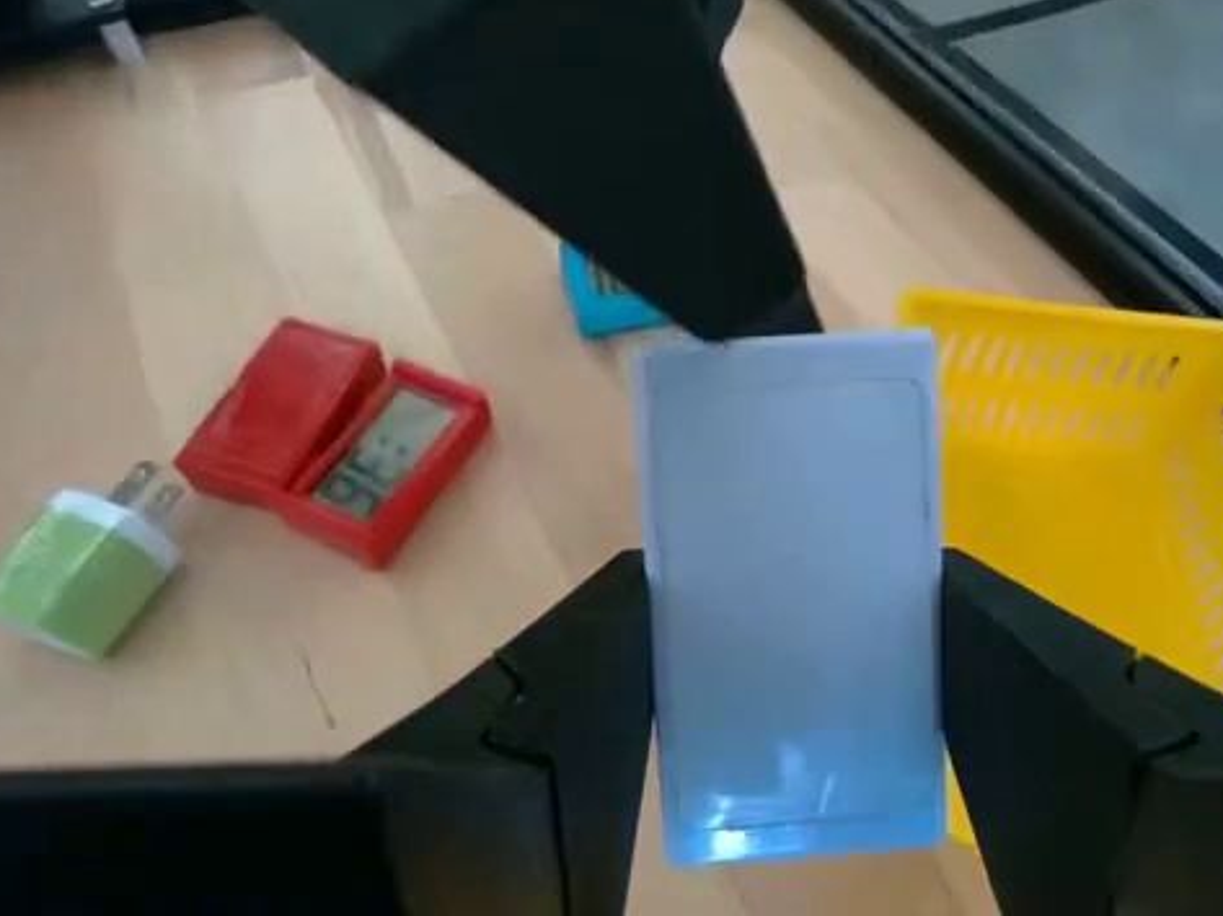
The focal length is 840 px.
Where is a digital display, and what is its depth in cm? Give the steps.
Location: (376, 464)
Opposite edges: (340, 507), (431, 398)
Apparent span = sqrt((431 - 340)^2 + (507 - 398)^2) = 142 px
Actual span ≈ 4.4 cm
Distance from the camera = focal length * actual span / apparent span = 840 * 4.4 / 142 = 26.0 cm
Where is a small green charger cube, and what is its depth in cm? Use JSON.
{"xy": [78, 578], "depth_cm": 21.1}
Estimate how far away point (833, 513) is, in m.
0.094
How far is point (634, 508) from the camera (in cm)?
26.6
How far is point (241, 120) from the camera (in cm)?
35.7
